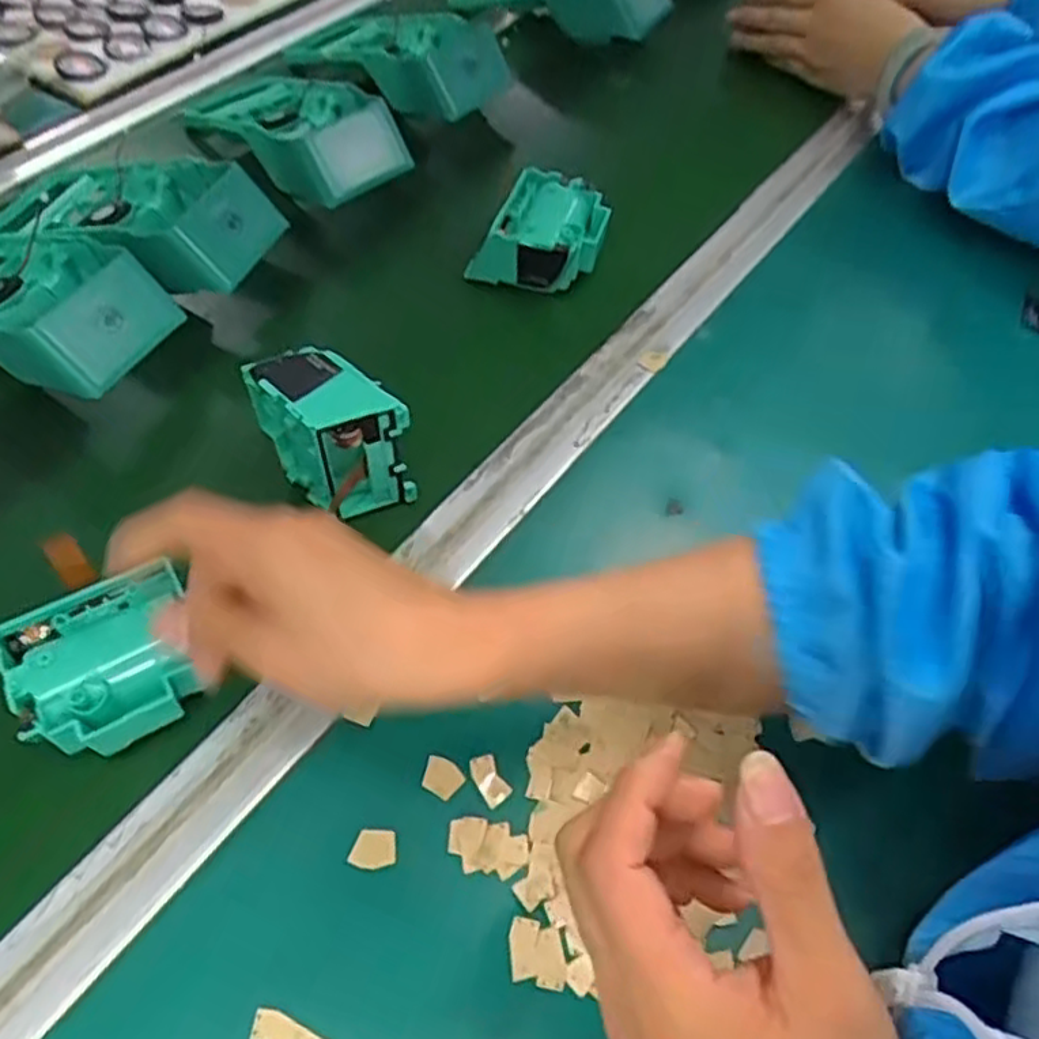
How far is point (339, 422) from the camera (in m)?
0.387
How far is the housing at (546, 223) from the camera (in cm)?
52.5
